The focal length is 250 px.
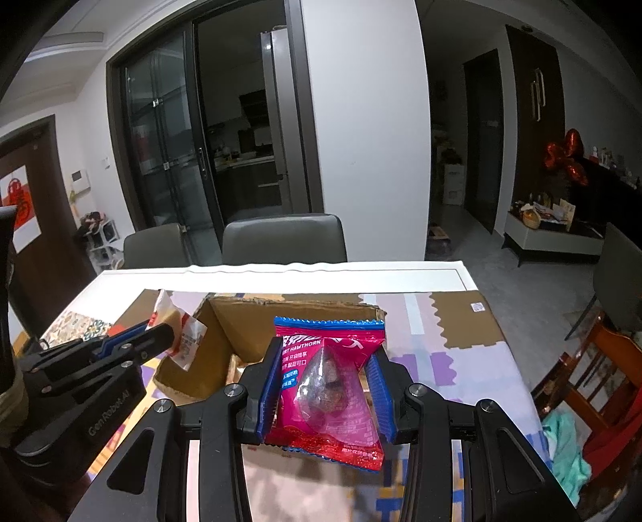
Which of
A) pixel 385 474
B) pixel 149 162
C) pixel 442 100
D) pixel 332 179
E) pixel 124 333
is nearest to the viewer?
pixel 124 333

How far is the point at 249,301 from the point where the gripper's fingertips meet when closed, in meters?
0.196

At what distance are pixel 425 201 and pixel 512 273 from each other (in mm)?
1186

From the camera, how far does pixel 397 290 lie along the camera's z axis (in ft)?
1.733

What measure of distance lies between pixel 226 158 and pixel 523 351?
4.119m

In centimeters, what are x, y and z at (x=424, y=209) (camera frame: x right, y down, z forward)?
(55.8, -37.5, 127.1)

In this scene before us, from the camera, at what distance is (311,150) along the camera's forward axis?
1171mm

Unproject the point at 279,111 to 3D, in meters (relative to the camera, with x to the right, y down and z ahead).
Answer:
(-0.274, -1.005, 1.249)

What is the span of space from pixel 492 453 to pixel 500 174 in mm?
2801

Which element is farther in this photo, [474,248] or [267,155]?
[267,155]

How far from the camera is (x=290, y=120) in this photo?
120.9 cm

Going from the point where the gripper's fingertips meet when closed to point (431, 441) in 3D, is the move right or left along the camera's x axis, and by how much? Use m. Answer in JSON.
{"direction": "right", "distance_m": 0.028}

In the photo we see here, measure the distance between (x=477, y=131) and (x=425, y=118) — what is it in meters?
2.135

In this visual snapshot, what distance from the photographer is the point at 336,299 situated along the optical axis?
533 millimetres

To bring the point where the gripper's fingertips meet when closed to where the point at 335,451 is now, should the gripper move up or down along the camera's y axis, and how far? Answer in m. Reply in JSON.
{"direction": "down", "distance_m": 0.031}

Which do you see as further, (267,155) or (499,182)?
(267,155)

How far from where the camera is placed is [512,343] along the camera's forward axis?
1.124m

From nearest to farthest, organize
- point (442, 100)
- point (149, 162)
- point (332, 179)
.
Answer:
point (332, 179), point (149, 162), point (442, 100)

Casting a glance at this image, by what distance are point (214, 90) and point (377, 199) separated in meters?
3.211

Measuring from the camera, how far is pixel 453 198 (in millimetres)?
2999

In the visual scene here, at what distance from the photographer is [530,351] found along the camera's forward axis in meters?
1.039

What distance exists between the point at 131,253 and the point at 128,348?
1.020 m

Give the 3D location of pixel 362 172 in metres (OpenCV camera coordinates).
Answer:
(0.199, -0.542, 1.209)

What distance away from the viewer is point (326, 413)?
0.084 metres

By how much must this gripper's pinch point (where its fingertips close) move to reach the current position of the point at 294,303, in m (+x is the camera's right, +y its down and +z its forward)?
(-0.037, -0.005, 0.161)

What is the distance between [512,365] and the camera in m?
0.314

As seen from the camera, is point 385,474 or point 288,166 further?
point 288,166
